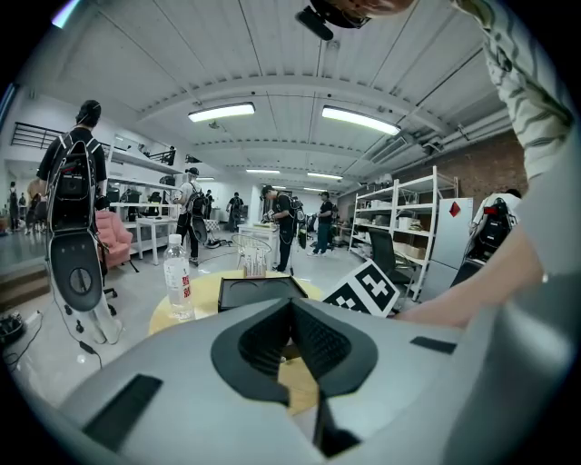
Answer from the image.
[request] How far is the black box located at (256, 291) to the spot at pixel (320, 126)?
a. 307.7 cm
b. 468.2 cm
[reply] a
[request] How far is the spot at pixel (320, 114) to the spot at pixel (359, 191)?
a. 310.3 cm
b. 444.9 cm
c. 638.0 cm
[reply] a
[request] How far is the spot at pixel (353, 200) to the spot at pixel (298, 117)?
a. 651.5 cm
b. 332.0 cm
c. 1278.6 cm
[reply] b
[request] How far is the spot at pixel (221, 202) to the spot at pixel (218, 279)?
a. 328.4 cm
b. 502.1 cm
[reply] b
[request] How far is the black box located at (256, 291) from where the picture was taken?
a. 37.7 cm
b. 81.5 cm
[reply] a
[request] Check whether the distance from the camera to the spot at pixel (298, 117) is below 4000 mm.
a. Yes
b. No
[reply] a
